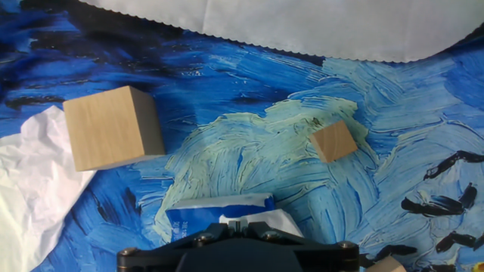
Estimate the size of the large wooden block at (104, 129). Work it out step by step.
Physical span ~ 7.9 cm
Opposite edges: (69, 137), (158, 118)
Apparent span = sqrt((158 - 69)**2 + (137 - 118)**2) = 91 px
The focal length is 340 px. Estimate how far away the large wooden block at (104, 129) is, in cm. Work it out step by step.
Distance = focal length * physical span / apparent span = 340 * 7.9 / 91 = 29.5 cm
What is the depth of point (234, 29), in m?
0.334
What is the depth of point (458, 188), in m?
0.323
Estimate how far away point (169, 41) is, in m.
0.344
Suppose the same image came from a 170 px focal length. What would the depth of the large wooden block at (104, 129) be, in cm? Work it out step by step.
Distance = focal length * physical span / apparent span = 170 * 7.9 / 91 = 14.8 cm
